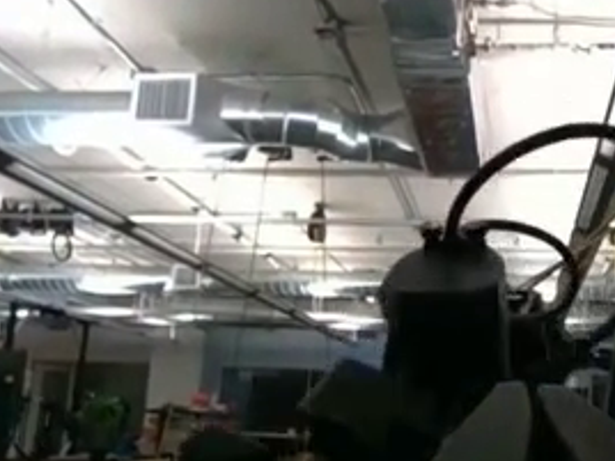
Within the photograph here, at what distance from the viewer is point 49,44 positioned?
377.3 centimetres

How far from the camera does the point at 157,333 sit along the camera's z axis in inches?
225.96

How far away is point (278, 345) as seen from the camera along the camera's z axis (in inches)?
220.66

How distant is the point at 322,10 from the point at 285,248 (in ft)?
8.457

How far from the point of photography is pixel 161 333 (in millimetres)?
5734

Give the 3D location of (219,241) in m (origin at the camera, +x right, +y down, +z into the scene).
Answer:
(-0.612, 0.091, 5.693)

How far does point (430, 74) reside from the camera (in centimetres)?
308.4

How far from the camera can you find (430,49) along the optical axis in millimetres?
2921

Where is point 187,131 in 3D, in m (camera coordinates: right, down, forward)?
(-0.516, -0.437, 3.568)

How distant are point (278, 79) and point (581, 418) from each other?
3786mm

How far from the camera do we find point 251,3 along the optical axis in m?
3.286

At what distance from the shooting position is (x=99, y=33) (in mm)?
3611

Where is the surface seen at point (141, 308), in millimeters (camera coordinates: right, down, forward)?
(-1161, 573, 5703)

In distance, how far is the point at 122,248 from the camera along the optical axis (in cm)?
568.8
